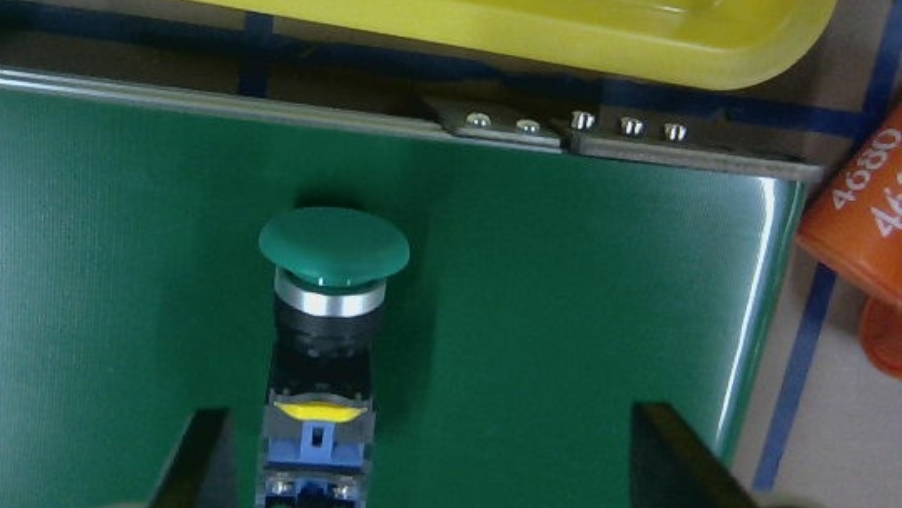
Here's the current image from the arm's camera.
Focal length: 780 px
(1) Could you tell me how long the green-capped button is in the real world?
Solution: around 0.040m
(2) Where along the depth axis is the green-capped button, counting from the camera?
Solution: Roughly 0.206m.
